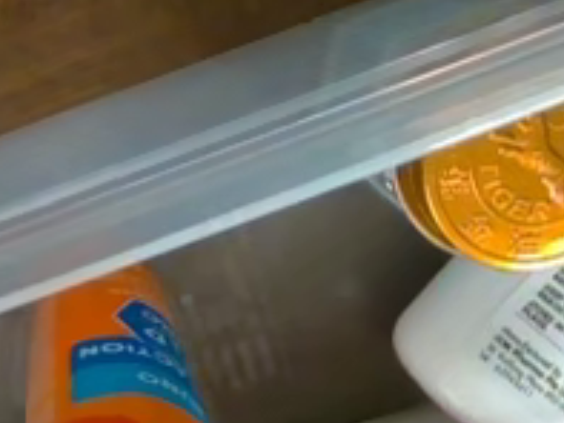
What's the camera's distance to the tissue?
This image doesn't seem to have a tissue in it.

Which has more distance from the camera: point (488, 155) or point (511, 384)?
Farther: point (511, 384)

